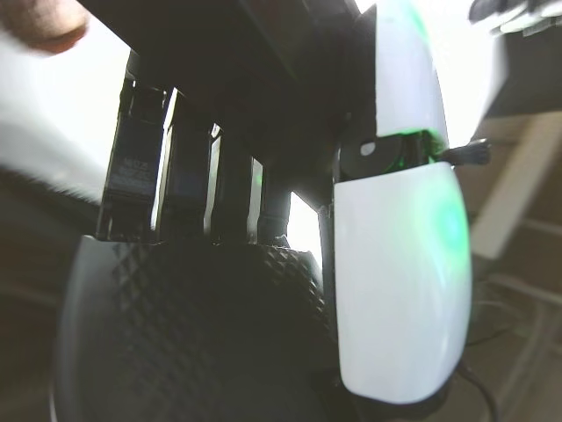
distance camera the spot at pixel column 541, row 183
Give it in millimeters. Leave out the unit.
1991
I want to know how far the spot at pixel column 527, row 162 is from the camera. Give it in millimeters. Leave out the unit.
2085
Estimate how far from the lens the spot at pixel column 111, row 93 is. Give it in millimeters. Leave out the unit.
317
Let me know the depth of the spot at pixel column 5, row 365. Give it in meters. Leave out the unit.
0.392
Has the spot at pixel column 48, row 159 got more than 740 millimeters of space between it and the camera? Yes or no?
no
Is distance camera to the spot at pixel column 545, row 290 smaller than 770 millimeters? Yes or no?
no
